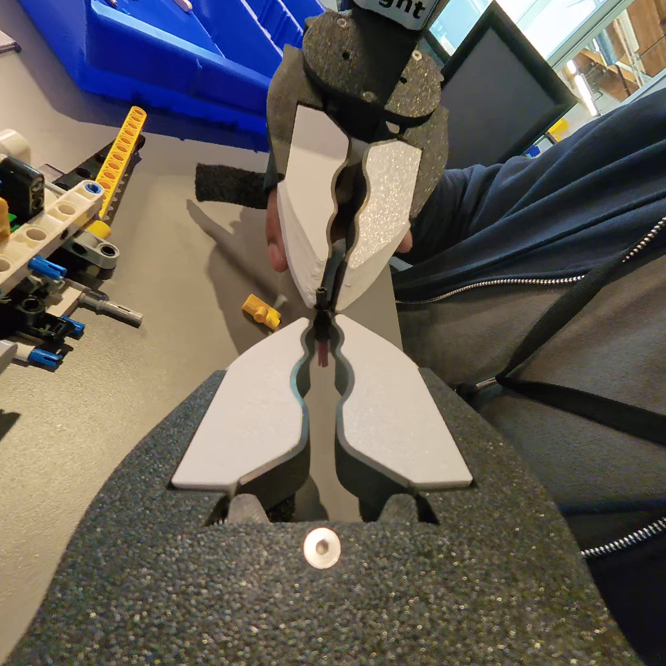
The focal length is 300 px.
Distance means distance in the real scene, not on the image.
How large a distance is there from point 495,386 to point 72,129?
0.33m

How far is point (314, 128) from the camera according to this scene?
0.14 m

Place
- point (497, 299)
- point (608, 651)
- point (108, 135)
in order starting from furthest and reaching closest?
point (497, 299)
point (108, 135)
point (608, 651)

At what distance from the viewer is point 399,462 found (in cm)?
6.7

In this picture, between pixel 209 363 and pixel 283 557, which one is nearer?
pixel 283 557

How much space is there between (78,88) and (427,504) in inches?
11.53

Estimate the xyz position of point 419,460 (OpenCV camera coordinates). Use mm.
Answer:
(19, 29, 67)

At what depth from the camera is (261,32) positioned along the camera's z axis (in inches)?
12.00

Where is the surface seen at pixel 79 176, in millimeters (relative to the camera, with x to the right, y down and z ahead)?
(-123, -75, 146)

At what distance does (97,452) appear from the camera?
11.1 centimetres

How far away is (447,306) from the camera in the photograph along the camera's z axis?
0.30 metres

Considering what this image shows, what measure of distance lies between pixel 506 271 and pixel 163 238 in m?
0.28

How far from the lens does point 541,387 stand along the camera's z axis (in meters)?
0.21

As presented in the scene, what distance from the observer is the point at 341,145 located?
0.474 ft

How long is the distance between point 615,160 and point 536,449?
24.3 centimetres

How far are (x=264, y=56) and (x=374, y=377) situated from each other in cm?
37.3

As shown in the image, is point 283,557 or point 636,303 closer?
point 283,557

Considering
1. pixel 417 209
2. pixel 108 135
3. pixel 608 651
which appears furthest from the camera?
pixel 108 135

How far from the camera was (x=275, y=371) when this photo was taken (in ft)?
0.31

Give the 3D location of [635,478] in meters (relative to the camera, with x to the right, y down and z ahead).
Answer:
(0.164, 0.079, 0.165)

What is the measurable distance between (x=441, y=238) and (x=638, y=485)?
28.0 cm

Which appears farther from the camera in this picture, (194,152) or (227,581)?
(194,152)

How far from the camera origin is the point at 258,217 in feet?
0.81
